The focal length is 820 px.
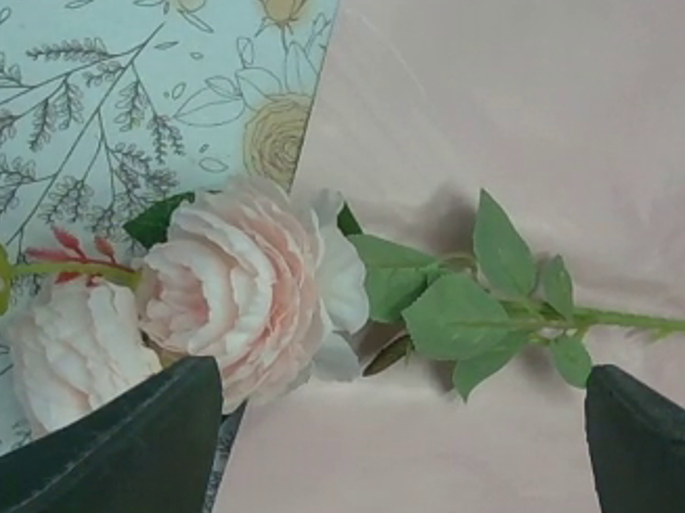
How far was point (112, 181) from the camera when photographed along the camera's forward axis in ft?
0.965

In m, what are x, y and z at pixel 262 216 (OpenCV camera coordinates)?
(-0.022, -0.011, 0.239)

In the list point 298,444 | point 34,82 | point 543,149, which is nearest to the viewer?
point 34,82

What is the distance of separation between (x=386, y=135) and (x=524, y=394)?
0.424ft

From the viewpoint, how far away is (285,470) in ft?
1.062

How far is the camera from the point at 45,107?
0.285 metres

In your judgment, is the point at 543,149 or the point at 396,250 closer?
the point at 396,250

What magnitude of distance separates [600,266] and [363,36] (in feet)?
0.481

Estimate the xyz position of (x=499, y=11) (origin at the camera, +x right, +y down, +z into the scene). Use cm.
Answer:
(6.5, -10.1, 33.6)

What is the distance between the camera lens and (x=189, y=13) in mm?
298

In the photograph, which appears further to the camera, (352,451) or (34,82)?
(352,451)

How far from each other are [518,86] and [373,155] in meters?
0.071

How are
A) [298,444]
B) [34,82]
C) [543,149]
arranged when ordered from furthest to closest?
[543,149]
[298,444]
[34,82]

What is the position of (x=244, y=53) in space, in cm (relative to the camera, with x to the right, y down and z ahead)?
(-3.5, -7.4, 30.5)

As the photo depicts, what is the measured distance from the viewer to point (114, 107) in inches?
11.51

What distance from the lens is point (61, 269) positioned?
0.277 metres

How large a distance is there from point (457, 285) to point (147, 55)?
13.5cm

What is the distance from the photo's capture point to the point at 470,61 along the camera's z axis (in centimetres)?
33.4

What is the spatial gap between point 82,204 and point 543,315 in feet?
0.577

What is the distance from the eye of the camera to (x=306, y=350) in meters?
0.243

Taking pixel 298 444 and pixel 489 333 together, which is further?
pixel 298 444

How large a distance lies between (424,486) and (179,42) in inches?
7.94

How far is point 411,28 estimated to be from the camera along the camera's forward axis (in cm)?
32.4
